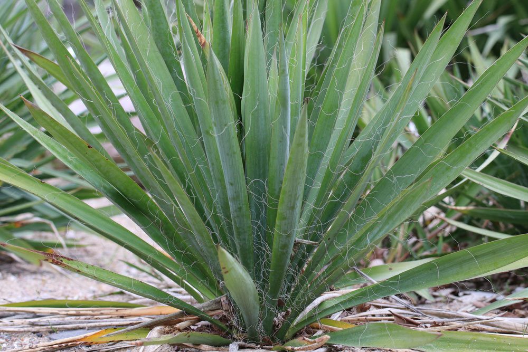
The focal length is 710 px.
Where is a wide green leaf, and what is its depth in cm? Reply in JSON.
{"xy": [241, 290], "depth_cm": 89.3}
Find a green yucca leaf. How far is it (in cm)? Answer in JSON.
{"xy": [231, 160], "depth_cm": 92.2}
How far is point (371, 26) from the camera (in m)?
1.091
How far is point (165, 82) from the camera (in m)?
1.045
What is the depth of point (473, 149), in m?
0.979
